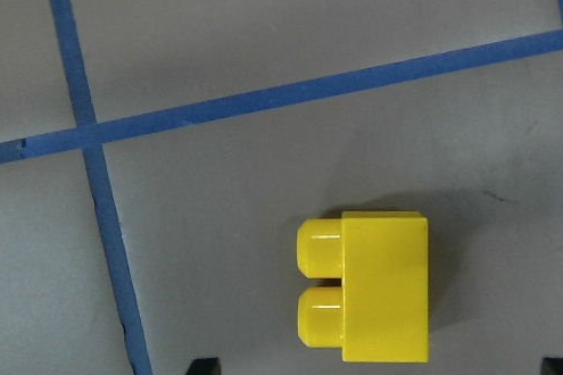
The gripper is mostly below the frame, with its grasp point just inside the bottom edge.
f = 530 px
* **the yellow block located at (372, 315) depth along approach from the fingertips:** 2.6 inches
